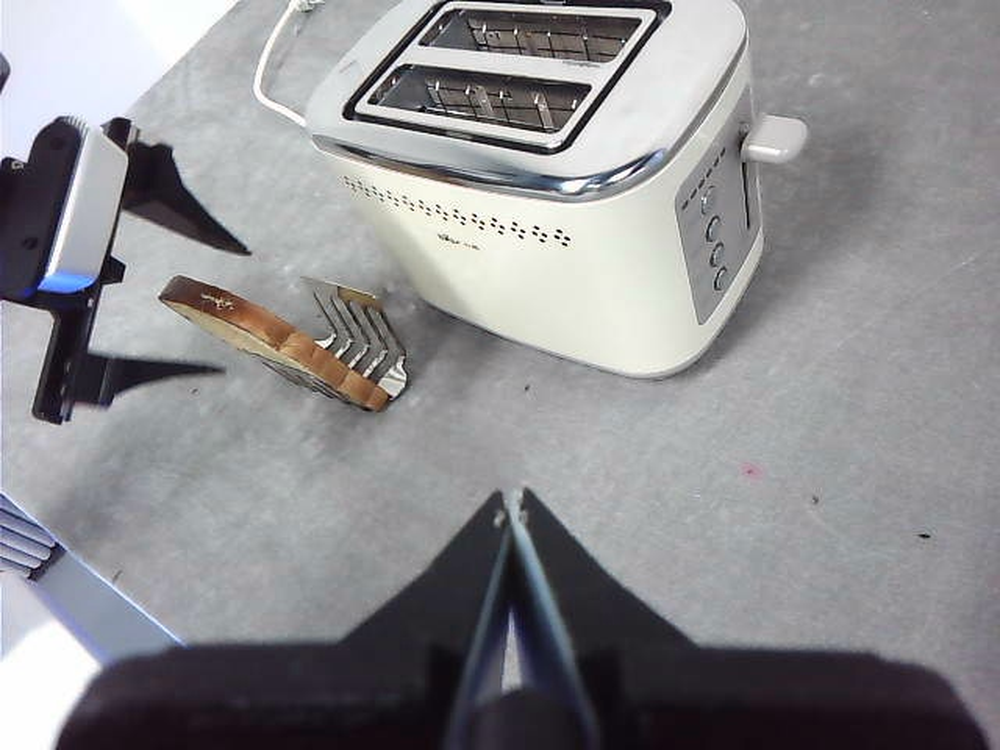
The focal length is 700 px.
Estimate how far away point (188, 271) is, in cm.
69.7
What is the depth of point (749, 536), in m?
0.39
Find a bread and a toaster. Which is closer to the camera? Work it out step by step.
Bread: pixel (238, 321), depth ≈ 41.0 cm
Toaster: pixel (550, 160), depth ≈ 32.9 cm
Depths: 32.9 < 41.0
Answer: toaster
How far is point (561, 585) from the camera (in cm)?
9.3
